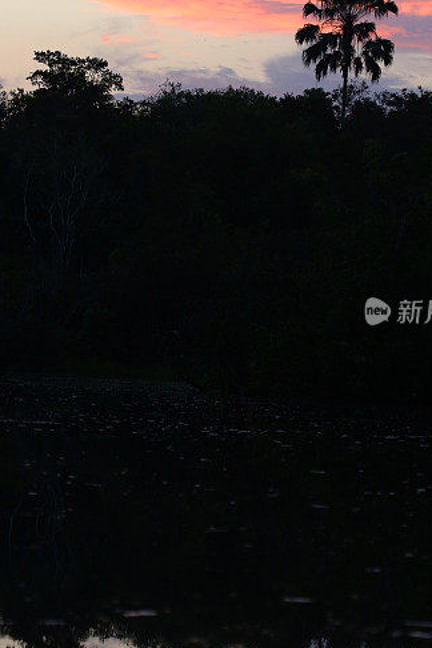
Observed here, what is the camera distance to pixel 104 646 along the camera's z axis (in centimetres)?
936

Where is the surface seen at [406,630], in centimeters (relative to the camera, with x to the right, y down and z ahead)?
(137, 221, 1043)

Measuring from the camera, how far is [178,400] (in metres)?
46.5

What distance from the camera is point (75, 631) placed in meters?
9.79

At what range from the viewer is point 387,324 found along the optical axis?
146 feet

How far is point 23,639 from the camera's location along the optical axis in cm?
941

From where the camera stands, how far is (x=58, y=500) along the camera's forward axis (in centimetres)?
1696

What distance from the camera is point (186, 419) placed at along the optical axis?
3593 centimetres

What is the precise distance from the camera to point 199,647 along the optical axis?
9520mm

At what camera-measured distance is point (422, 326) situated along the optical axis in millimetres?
44269
